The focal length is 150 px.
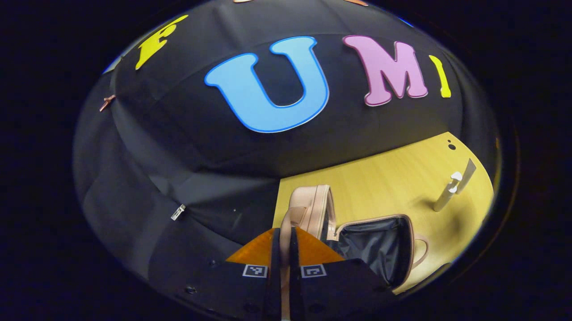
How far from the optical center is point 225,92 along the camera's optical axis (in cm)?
34.5

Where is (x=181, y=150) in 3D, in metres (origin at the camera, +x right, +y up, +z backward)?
(-0.451, 0.062, -0.482)

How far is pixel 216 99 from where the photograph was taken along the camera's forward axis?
35.8 centimetres

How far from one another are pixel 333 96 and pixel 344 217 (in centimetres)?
46.4

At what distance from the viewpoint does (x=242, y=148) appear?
523 millimetres

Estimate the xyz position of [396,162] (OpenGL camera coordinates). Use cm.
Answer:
(49.6, 0.7, -53.7)

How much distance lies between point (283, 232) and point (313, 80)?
41.1 centimetres

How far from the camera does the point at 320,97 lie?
0.38 m

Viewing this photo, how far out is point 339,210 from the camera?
48.6 centimetres

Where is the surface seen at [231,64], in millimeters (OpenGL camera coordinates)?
(-157, 307, -279)

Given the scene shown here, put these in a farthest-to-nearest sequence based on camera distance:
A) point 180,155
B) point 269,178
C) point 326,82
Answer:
point 269,178
point 180,155
point 326,82

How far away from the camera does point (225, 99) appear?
0.36m

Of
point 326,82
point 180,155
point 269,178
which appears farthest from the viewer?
point 269,178

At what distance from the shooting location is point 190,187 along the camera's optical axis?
1.724 feet

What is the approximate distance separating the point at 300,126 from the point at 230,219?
21.92 inches

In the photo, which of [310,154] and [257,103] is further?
[310,154]

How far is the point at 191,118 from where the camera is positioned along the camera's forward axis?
1.302 feet

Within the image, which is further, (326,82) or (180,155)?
(180,155)

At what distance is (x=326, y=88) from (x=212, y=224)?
2.445 feet

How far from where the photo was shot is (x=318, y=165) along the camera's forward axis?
2.062ft

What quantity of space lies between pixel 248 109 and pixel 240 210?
1.723 feet

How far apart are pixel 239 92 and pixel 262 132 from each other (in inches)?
6.75
